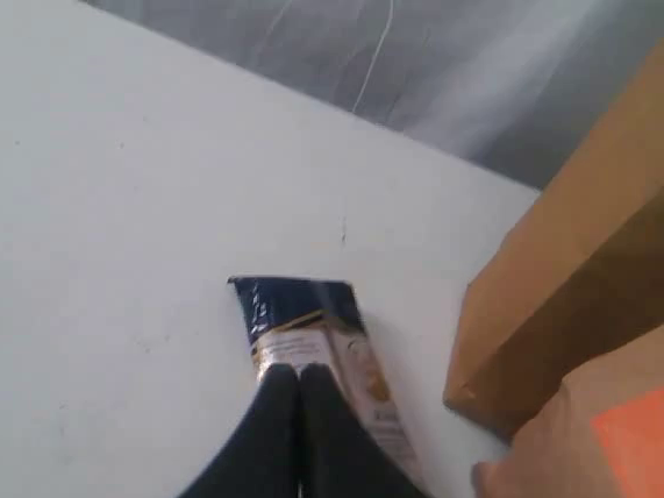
to reach the bag near (569, 290) do the jaws go right? Write 1 for yes and 0 for no.
1
